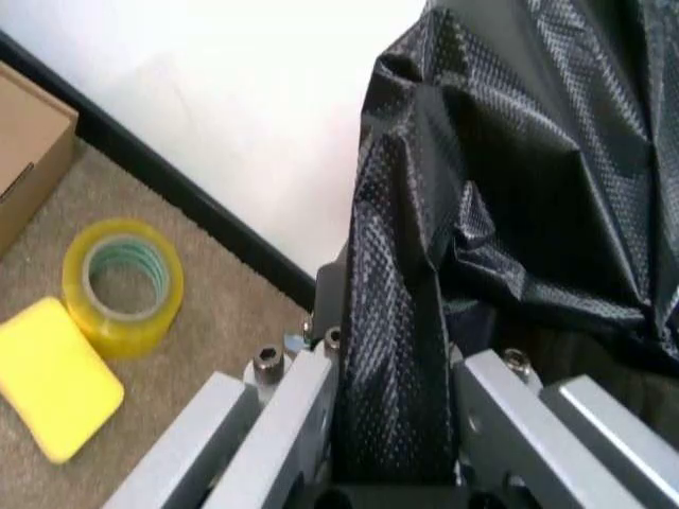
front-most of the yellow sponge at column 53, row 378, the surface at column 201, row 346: yellow sponge at column 53, row 378
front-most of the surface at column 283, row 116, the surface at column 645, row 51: surface at column 645, row 51
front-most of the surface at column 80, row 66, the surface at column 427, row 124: surface at column 427, row 124
